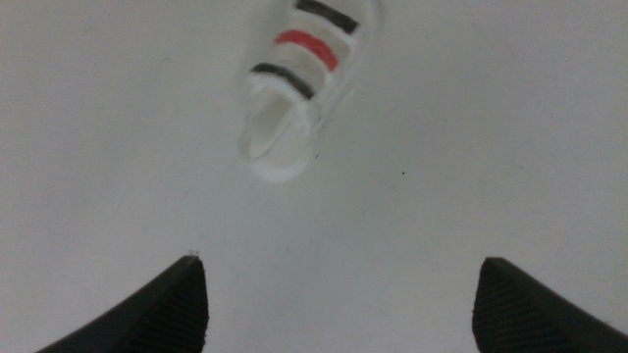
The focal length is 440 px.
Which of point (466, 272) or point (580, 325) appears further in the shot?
point (466, 272)

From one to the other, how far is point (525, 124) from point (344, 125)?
3.90 inches

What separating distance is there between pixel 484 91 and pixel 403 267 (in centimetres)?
10.9

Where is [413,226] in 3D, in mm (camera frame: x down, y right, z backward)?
(28, 62, -260)

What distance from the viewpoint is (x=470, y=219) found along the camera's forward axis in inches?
9.85

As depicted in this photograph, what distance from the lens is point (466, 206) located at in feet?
0.822

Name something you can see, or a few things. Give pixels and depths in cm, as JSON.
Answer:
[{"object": "shoe", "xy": [293, 88], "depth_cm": 22.9}]

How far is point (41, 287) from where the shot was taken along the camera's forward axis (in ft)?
1.163

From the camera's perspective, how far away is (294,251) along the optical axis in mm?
285

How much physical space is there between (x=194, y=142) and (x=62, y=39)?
13.4 cm

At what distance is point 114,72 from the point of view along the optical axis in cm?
31.8

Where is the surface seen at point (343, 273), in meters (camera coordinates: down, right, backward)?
(0.059, 0.023, -0.275)

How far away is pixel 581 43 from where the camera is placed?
229mm

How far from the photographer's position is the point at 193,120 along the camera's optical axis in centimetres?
30.1

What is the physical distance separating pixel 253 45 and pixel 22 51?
19.5 centimetres

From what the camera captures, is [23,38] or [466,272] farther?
[23,38]

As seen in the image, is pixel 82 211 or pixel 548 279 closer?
pixel 548 279

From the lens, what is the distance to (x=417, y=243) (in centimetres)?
26.0
